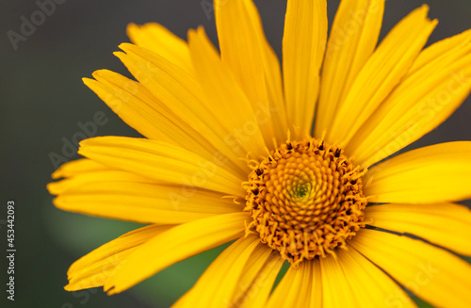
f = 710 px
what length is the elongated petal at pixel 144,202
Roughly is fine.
approximately 2 centimeters

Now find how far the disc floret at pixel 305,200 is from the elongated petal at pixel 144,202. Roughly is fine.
approximately 2 centimeters

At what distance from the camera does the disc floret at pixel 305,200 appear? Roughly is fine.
approximately 9 centimeters

